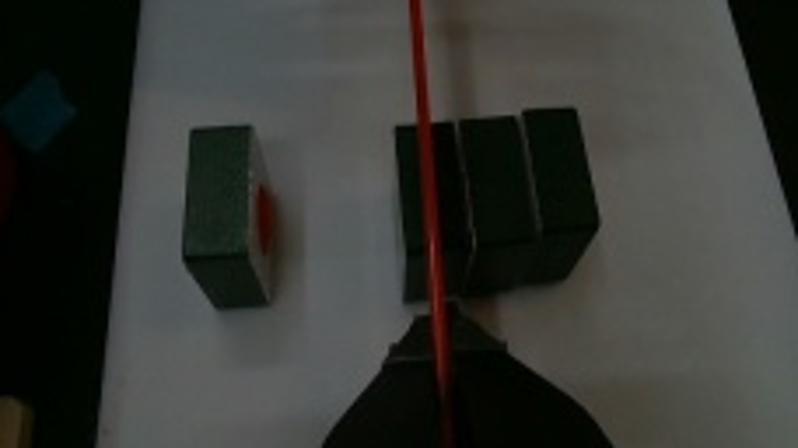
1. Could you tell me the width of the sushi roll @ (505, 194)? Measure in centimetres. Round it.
2
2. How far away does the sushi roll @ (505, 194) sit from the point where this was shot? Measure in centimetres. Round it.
16
